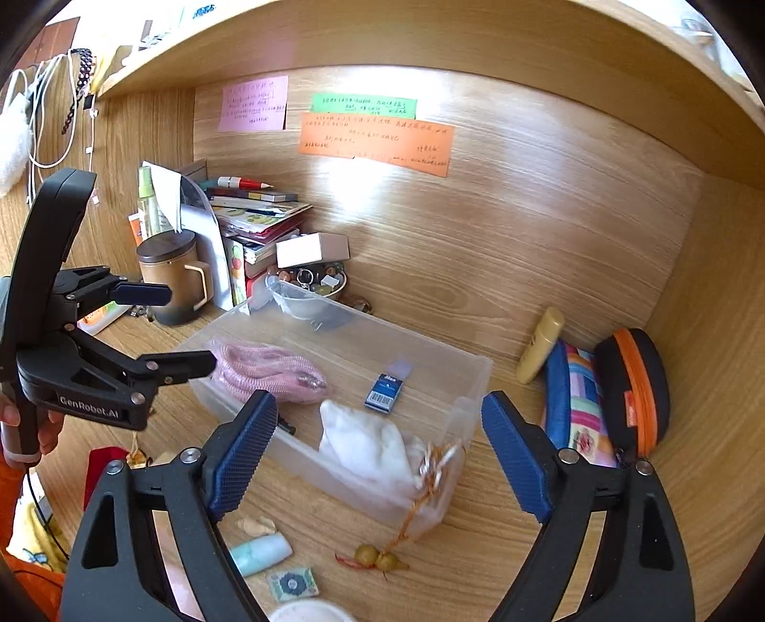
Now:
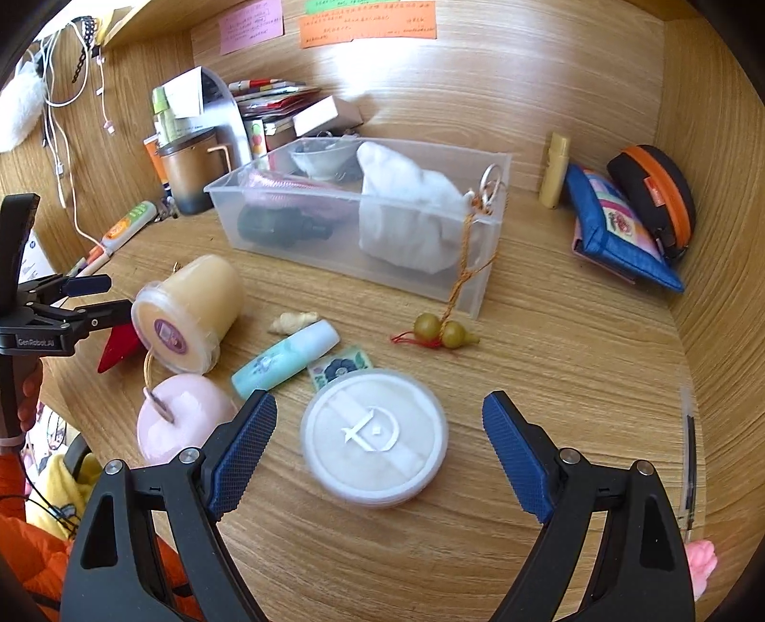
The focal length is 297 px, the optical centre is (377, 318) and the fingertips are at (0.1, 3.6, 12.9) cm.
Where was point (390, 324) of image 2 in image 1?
[337, 539]
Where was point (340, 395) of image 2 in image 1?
[291, 612]
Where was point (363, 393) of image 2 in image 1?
[308, 615]
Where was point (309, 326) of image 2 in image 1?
[267, 536]
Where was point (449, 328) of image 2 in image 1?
[384, 558]
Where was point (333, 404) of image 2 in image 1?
[285, 616]
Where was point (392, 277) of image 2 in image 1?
[345, 494]
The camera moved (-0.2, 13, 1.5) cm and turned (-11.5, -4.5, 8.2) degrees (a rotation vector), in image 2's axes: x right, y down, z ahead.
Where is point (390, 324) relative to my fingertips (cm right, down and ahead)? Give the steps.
In image 1: (337, 539)
Lens distortion: too large to triangulate
Depth by eye ≈ 20.0 cm
Right of the camera = (x - centre x) * depth / focal length = (390 - 377) * 20.0 / 297 = 0.9 cm
Down from the camera = (y - centre y) * depth / focal length = (324 - 318) * 20.0 / 297 = 0.4 cm
From the fingertips = (right, down, depth) - fingertips = (0.9, 0.4, 20.0) - (0.1, 3.6, 12.9) = (0.8, -3.2, 7.1) cm
Is that point where the fingertips would close? no
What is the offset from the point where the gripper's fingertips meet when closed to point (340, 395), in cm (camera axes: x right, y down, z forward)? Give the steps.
In image 1: (291, 612)
Lens distortion: too large to triangulate
Depth by eye ≈ 13.3 cm
Right of the camera ≈ -1.7 cm
Down from the camera ≈ 3.6 cm
From the fingertips = (right, down, depth) - fingertips = (-1.7, 3.6, 13.3) - (0.1, 3.6, 12.9) = (-1.8, 0.0, 0.4) cm
Is that point where the fingertips would close? yes
